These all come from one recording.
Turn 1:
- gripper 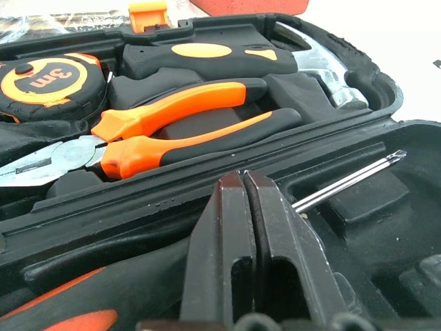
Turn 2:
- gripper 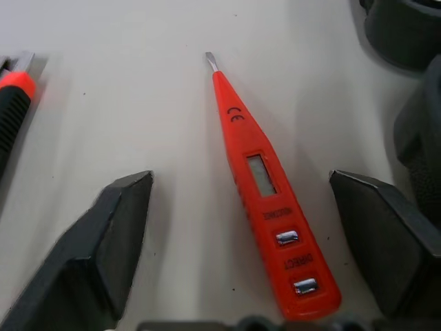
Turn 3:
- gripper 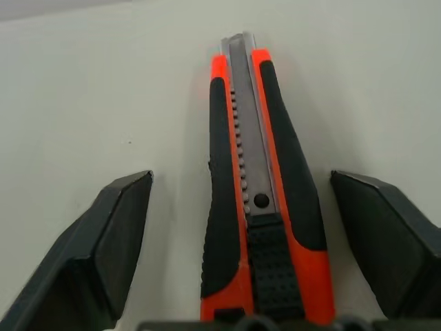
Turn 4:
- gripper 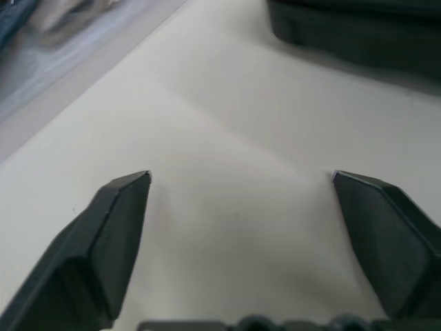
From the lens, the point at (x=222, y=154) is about 0.119m away.
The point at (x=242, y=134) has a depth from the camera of 0.123m.
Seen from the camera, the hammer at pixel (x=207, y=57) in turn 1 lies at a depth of 0.172m.
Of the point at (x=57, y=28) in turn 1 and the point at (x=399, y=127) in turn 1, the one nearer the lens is the point at (x=399, y=127) in turn 1.
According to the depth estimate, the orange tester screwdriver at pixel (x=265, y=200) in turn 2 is 0.087m from the camera.
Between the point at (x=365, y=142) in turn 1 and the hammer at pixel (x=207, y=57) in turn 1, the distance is 0.106m.
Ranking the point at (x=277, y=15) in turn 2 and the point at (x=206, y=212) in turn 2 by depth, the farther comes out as the point at (x=277, y=15) in turn 2.
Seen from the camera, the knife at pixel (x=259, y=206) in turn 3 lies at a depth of 0.083m.
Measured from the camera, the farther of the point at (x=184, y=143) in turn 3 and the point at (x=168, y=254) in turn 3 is the point at (x=184, y=143) in turn 3.
